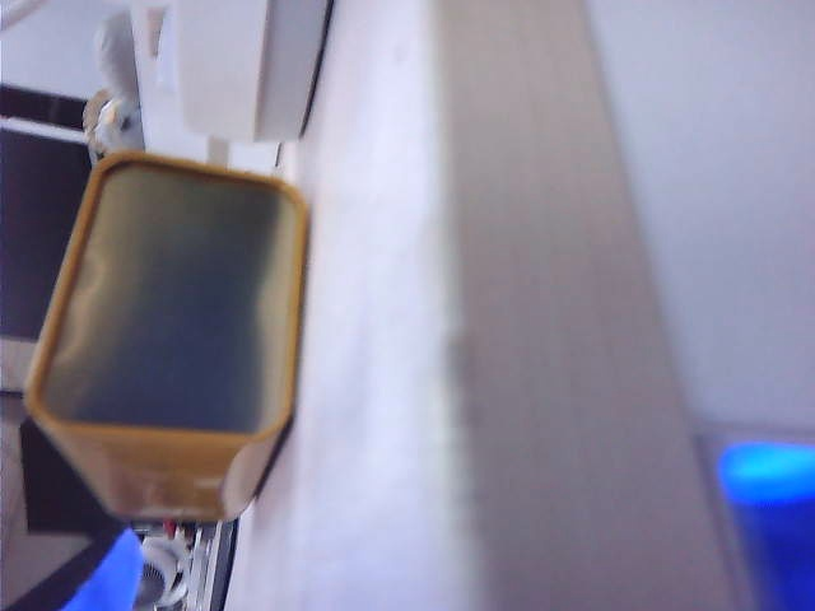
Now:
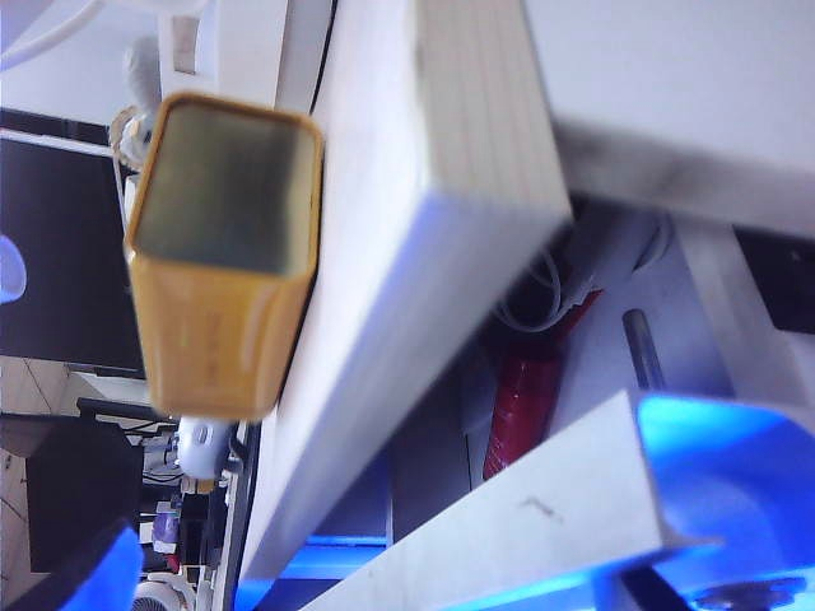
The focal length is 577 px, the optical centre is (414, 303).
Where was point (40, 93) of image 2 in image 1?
[13, 66]
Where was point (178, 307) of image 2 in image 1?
[108, 458]
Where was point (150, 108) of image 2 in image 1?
[127, 94]
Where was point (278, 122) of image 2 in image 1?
[249, 188]
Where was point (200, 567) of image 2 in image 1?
[197, 537]
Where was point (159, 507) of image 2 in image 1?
hidden
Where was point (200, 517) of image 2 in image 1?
hidden
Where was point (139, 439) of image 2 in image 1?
hidden
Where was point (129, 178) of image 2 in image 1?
hidden
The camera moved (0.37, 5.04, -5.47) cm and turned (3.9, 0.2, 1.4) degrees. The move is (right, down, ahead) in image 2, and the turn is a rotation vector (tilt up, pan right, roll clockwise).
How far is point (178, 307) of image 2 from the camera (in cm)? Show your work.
Same point in image 1: (108, 458)
Lens distortion: small
With the camera's turn undone = (108, 458) rotated by (-3.9, -0.2, -1.4) degrees = (103, 509)
Parallax in y = 509 - 307 = 202 px
Pixels from centre = 509 - 303 = 206 px
Depth = (focal length * move down - pixels from centre * move ahead) / parallax = (577 * 5.04 - 206 * (-5.47)) / 202 = (2908.08 - (-1126.82)) / 202 = 4034.9 / 202 = 20.0 cm
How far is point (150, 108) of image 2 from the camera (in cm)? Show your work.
Same point in image 1: (127, 94)
Lens distortion: small
With the camera's turn undone = (127, 94) rotated by (-3.9, -0.2, -1.4) degrees = (126, 144)
Parallax in y = 144 - 108 = 36 px
Pixels from centre = 144 - 303 = -159 px
Depth = (focal length * move down - pixels from centre * move ahead) / parallax = (577 * 5.04 - (-159) * (-5.47)) / 36 = (2908.08 - 869.73) / 36 = 2038.35 / 36 = 56.6 cm
